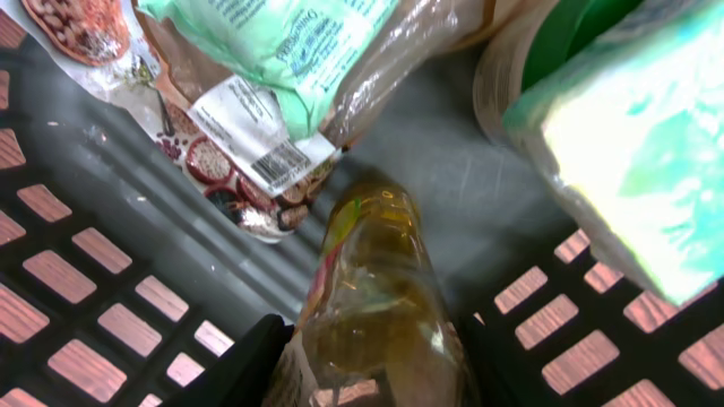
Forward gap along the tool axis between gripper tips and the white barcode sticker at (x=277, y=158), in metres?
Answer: 0.072
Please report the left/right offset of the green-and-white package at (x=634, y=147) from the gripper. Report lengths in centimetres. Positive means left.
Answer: -5.3
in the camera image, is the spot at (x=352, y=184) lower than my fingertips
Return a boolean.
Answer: false
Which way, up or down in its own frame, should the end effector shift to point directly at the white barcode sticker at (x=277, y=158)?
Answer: up
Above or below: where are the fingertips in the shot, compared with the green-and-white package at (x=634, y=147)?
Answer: below
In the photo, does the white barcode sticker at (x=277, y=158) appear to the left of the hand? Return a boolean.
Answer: true
